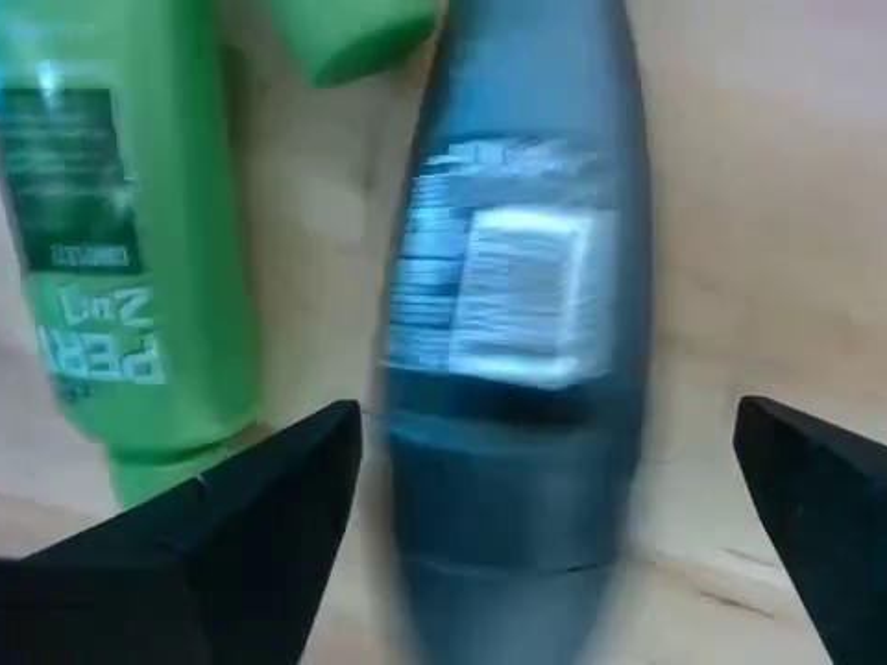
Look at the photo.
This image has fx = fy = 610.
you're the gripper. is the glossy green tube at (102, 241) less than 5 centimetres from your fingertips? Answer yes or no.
No.
